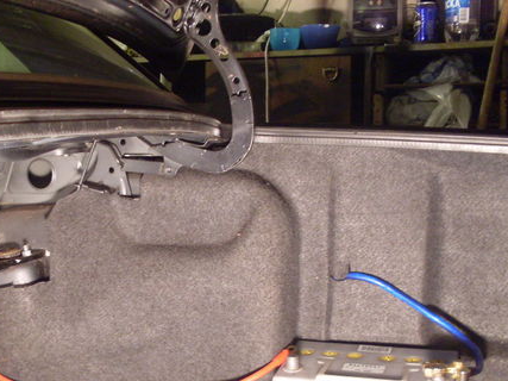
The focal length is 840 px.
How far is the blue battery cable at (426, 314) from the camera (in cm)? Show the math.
Endpoints: (349, 271), (483, 364)
True size ≈ 27.6 cm
Size in pixels = sqrt((483 - 349)^2 + (364 - 271)^2) = 163 px
Distance = focal length * true size / size in pixels = 840 * 27.6 / 163 = 142.2 cm
